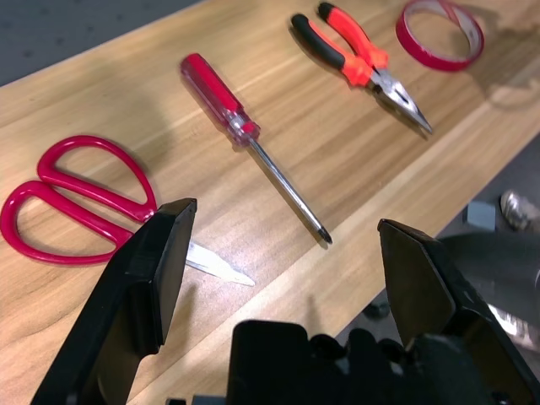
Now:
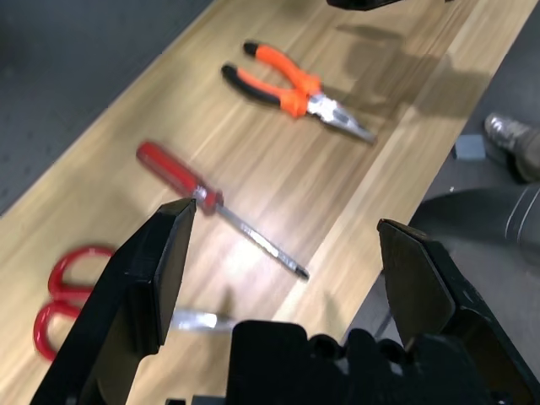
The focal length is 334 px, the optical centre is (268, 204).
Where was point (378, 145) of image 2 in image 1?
[432, 138]
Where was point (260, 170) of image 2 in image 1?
[304, 122]
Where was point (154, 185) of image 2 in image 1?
[189, 102]
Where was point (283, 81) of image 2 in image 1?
[351, 49]
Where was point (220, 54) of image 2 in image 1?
[293, 5]
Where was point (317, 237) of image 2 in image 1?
[347, 206]
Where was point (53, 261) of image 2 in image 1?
[52, 144]
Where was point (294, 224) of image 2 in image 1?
[328, 186]
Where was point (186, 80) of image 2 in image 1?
[252, 19]
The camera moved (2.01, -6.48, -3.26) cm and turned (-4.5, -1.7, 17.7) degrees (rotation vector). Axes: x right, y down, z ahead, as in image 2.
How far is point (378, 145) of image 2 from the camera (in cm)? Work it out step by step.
In image 1: (432, 138)
Lens distortion: small
Without the rotation = (432, 138) rotated by (4.5, 1.7, -17.7) degrees = (415, 59)
Disparity in y = 59 - 145 = -86 px
Pixels from centre = 59 - 204 = -145 px
Depth = (focal length * move down - pixels from centre * move ahead) / disparity = (334 * (-6.48) - (-145) * (-3.26)) / (-86) = (-2164.32 - 472.7) / (-86) = -2637.02 / (-86) = 30.7 cm
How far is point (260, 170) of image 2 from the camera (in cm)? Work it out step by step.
In image 1: (304, 122)
Lens distortion: small
Without the rotation = (304, 122) rotated by (4.5, 1.7, -17.7) degrees = (283, 85)
Disparity in y = 85 - 170 = -85 px
Pixels from centre = 85 - 204 = -119 px
Depth = (focal length * move down - pixels from centre * move ahead) / disparity = (334 * (-6.48) - (-119) * (-3.26)) / (-85) = (-2164.32 - 387.94) / (-85) = -2552.26 / (-85) = 30.0 cm
